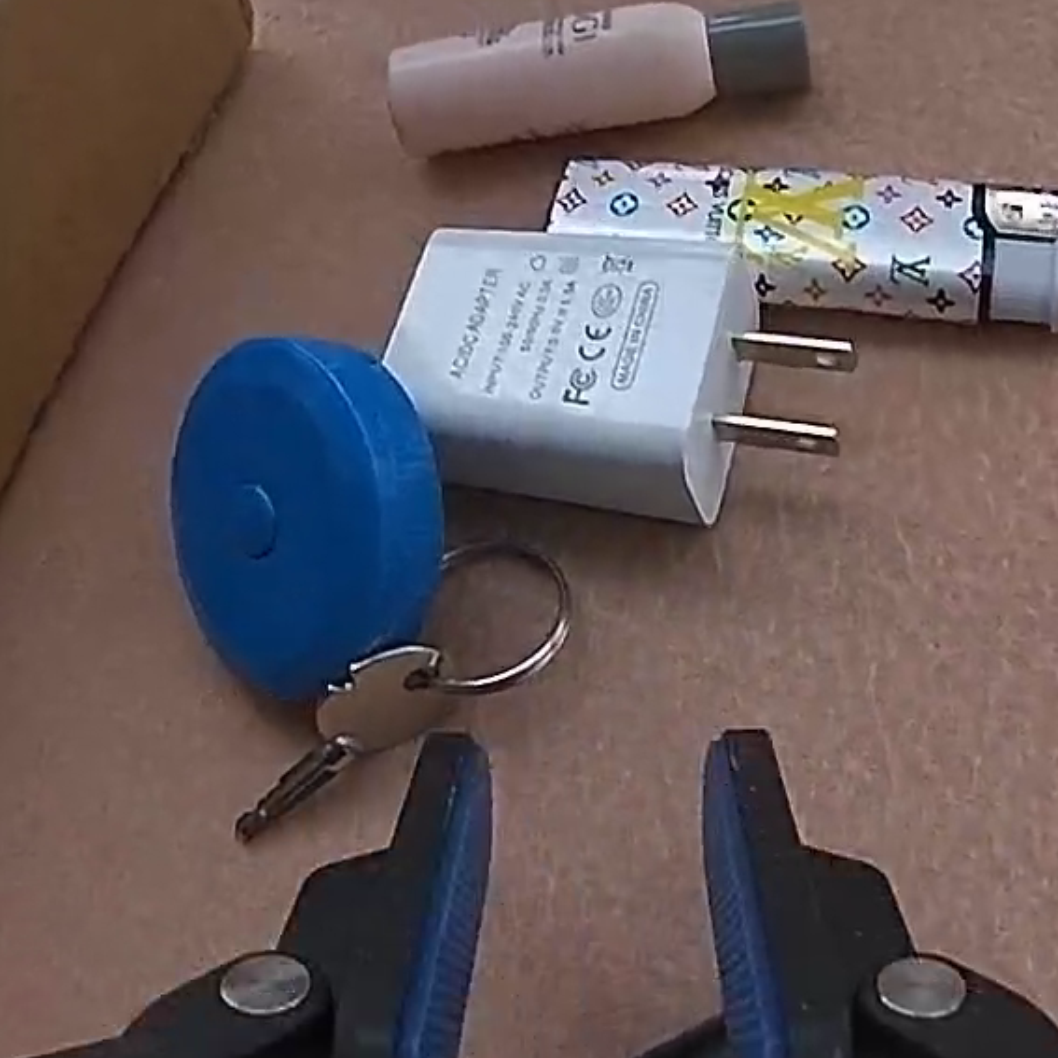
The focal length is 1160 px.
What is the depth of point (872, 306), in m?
0.163
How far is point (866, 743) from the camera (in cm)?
14.2
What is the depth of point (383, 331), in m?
0.187
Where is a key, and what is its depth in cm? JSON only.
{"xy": [338, 737], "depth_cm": 15.2}
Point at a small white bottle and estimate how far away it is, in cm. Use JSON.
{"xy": [577, 71], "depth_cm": 18.2}
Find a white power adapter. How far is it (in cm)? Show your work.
Pixel: (594, 392)
Opposite edges: (595, 506), (640, 237)
Apparent size = sqrt((640 - 595)**2 + (506 - 237)**2) = 273 px
Real size ~ 3.7 cm
Depth = focal length * real size / apparent size = 1160 * 3.7 / 273 = 15.7 cm
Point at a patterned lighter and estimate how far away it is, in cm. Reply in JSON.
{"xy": [840, 245], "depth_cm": 16.2}
